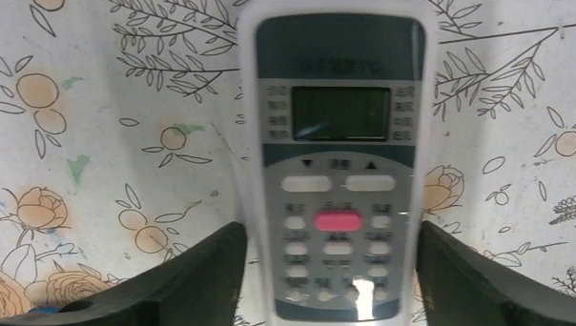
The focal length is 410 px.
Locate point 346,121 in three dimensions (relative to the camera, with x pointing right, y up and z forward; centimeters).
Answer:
(1.7, 1.2, 11.6)

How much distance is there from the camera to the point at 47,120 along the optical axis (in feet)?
0.465

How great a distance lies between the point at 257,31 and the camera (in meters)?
0.110

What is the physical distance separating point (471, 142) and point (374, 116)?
0.136 feet

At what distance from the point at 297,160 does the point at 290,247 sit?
3.0 cm

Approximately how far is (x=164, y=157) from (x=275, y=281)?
0.056 m

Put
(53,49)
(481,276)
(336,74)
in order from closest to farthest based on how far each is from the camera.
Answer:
(481,276) < (336,74) < (53,49)

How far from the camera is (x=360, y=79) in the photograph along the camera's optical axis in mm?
111

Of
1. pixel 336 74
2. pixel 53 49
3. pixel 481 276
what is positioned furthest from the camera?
pixel 53 49

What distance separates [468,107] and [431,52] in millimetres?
30

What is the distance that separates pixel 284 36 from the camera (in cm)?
10.9

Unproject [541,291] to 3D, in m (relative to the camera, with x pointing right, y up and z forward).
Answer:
(0.052, -0.026, 0.078)

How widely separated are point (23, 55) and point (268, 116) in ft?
0.257

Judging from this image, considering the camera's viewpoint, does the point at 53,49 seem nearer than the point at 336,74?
No

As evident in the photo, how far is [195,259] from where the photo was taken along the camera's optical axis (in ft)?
0.351

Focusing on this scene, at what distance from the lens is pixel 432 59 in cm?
10.9

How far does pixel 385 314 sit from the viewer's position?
0.464 ft

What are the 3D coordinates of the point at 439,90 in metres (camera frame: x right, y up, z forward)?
(0.048, 0.023, 0.127)

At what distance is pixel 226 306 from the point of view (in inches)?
4.86

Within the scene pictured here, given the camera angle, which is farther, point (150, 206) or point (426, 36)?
point (150, 206)

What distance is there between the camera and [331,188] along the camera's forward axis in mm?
124

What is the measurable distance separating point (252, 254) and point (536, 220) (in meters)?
0.106

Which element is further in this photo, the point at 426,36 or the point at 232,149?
the point at 232,149
